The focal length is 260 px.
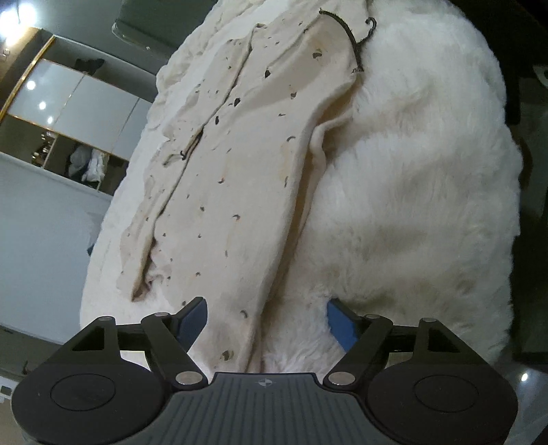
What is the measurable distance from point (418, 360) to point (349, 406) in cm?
2.9

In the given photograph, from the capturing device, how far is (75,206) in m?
1.926

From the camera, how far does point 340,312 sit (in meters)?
0.116

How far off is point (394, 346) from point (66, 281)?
2.922 metres

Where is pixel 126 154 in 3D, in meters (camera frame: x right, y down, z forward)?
(-1.252, -0.735, 1.900)

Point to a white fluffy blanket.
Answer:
[411, 205]

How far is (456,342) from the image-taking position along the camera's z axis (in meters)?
0.064

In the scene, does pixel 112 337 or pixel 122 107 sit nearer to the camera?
pixel 112 337

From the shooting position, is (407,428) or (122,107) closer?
(407,428)

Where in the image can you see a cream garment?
[240,164]

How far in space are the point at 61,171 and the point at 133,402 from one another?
2.673m

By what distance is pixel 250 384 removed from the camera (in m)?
0.056

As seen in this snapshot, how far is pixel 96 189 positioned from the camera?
198.9 centimetres

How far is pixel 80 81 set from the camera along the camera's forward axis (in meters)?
1.441

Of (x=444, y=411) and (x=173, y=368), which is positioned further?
(x=173, y=368)

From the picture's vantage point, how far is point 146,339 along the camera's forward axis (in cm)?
7.9

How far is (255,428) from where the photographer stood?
0.137 feet

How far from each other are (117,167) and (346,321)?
246.3cm

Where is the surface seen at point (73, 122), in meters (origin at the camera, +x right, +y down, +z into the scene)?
(-1.709, -1.018, 1.561)

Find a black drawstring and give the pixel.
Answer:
(353, 41)
